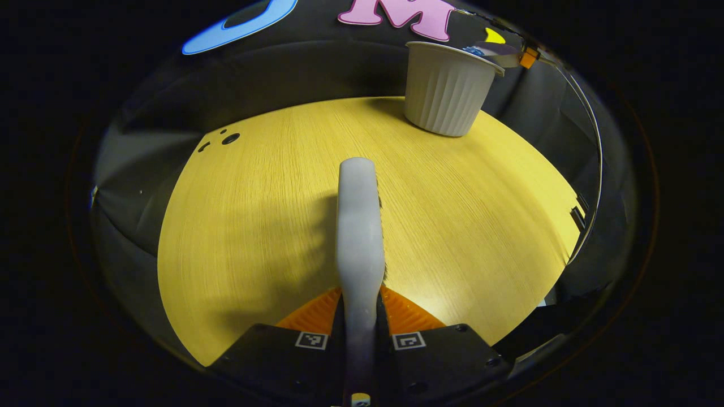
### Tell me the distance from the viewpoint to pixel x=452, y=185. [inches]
Depth: 9.8 in.

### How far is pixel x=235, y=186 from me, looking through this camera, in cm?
Roughly 23.4 cm.

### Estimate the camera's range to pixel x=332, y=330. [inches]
It's 3.2 in away.

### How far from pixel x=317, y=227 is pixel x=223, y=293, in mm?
~157 mm

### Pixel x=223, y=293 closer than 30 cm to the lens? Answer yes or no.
Yes.

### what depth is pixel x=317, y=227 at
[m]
0.204 m from the camera.

